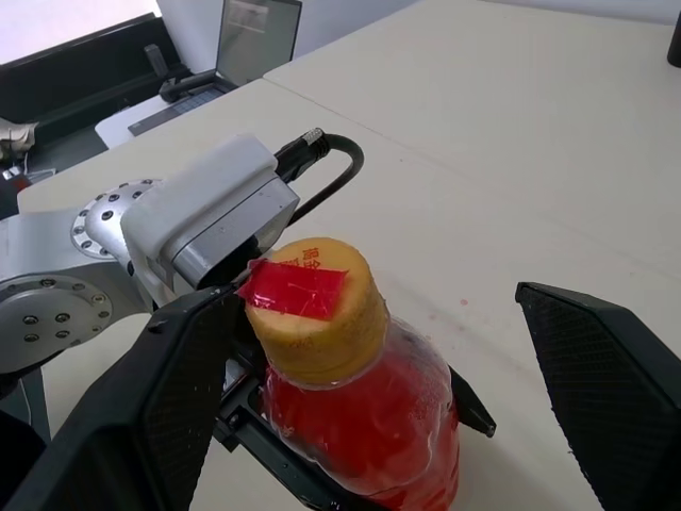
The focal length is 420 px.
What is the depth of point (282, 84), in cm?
64.4
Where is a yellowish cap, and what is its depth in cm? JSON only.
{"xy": [317, 351], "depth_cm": 9.1}
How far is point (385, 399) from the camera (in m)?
0.112
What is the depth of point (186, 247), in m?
0.115
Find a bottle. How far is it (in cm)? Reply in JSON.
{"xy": [358, 398], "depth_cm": 10.9}
